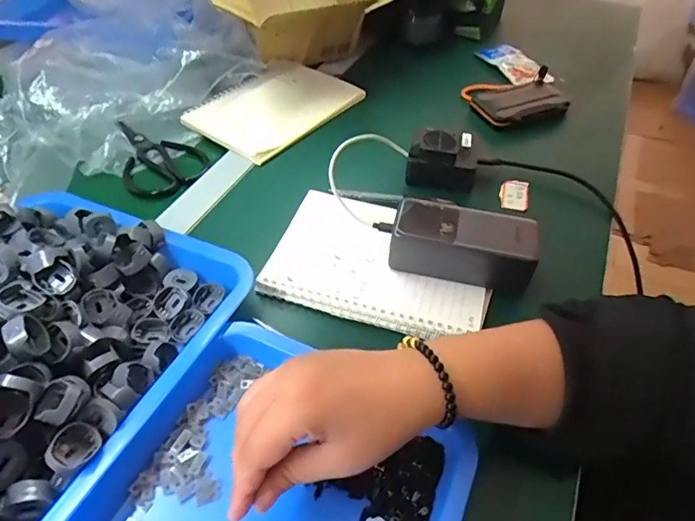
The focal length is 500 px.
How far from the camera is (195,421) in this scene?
0.369 m

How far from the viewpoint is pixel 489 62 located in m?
0.745

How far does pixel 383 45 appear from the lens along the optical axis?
717mm

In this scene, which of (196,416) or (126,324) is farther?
(126,324)

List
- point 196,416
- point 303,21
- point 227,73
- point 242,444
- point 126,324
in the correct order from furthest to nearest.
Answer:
point 227,73
point 303,21
point 126,324
point 196,416
point 242,444

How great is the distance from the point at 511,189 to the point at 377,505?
0.363 meters

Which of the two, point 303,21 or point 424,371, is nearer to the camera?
point 424,371

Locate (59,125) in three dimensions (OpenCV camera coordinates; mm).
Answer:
(-323, -152, 576)

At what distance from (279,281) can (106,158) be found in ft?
0.881

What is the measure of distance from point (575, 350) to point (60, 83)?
61.5 centimetres

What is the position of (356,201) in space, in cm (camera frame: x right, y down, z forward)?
(1.1, -6.2, 52.5)

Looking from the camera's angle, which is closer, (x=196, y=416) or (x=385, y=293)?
(x=196, y=416)

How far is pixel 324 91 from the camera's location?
2.248 feet

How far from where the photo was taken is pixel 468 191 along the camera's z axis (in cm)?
55.6

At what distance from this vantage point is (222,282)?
0.443m

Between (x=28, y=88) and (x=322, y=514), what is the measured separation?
21.77 inches

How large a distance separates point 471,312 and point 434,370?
15.0cm

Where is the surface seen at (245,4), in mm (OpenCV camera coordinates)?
(-124, -316, 619)

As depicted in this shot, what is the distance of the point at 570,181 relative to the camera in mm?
540

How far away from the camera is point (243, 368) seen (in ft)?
1.300

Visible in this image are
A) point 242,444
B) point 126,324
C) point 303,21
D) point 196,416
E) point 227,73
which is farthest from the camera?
point 227,73

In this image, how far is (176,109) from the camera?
63.7cm

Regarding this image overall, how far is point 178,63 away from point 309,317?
0.386 m
